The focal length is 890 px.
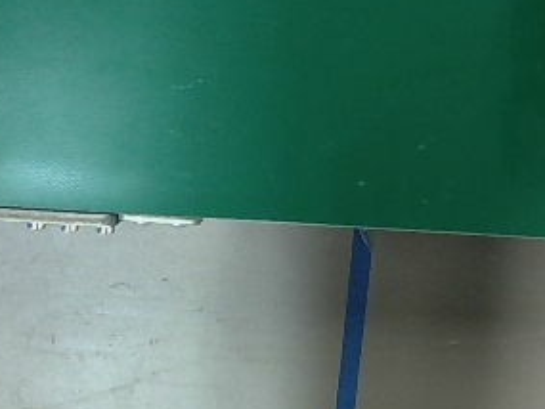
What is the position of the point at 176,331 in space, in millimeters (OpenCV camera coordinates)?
(-48, 64, 446)

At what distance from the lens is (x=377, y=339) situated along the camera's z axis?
445 mm

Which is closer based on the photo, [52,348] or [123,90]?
[123,90]

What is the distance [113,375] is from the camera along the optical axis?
45.0cm

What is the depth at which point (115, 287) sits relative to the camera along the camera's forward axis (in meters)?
0.444

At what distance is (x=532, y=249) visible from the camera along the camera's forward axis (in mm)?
438

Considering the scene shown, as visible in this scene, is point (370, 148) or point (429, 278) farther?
point (429, 278)

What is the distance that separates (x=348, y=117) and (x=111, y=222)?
10.6 centimetres

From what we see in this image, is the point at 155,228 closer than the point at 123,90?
No

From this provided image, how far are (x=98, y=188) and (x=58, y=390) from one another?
0.138 m

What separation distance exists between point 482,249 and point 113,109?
0.194 metres

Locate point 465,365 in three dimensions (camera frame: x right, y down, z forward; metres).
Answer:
(0.099, 0.083, 0.447)

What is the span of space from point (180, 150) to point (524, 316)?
0.653 ft

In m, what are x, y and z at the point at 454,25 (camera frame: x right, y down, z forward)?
(0.072, -0.071, 0.357)

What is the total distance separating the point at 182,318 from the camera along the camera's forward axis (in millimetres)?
445

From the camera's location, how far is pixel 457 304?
44.3cm

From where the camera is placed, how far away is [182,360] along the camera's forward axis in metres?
0.448

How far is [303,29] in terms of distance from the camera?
14.09 inches

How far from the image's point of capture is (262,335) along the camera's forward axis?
446 millimetres

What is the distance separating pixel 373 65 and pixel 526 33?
6.2cm

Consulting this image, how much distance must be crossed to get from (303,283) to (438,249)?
0.070 meters
